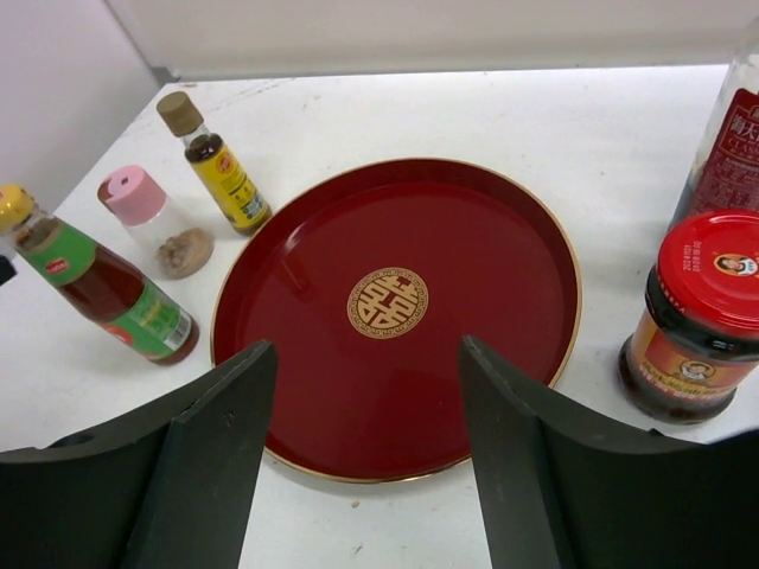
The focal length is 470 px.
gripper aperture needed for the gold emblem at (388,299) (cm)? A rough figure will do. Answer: 7
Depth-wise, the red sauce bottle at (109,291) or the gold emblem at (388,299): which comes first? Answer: red sauce bottle
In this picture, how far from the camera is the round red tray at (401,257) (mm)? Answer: 420
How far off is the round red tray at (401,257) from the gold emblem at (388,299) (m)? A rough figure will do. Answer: 0.04
